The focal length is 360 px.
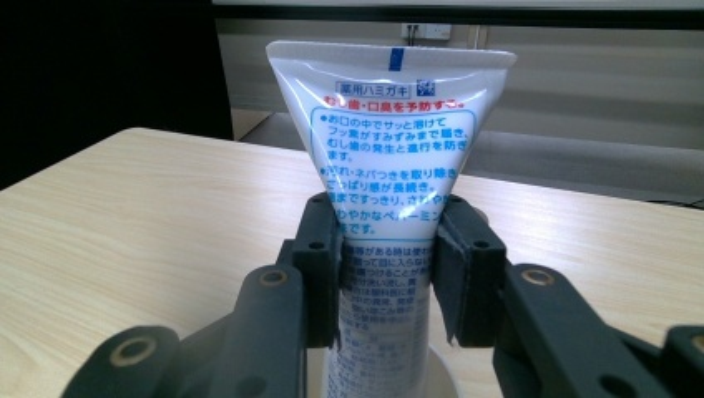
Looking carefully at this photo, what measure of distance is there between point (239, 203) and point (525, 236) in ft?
0.993

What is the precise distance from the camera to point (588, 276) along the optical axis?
303 mm

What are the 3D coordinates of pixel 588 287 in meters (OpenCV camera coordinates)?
(0.194, 0.073, 0.293)

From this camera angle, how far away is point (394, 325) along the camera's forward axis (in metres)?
0.092

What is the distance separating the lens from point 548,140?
1.391 metres

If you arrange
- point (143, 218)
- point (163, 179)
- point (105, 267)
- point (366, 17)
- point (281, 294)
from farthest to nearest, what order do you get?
1. point (366, 17)
2. point (163, 179)
3. point (143, 218)
4. point (105, 267)
5. point (281, 294)

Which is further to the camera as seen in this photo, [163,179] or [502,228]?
[163,179]

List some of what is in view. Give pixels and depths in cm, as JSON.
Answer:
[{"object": "white toothpaste tube", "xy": [391, 158], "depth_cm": 8.5}, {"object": "white cup", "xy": [440, 377], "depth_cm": 14.5}]

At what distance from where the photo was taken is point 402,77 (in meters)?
0.083

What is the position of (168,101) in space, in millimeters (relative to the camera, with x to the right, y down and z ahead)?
(-584, -309, 1147)

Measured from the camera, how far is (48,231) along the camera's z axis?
0.383 metres

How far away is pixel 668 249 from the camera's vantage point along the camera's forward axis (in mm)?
325

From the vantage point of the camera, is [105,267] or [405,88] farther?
[105,267]

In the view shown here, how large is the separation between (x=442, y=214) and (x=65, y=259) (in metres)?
0.397

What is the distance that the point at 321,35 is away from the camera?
1.396 meters

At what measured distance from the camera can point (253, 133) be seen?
1.920 m

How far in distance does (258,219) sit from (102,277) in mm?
149

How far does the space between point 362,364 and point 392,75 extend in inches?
2.88
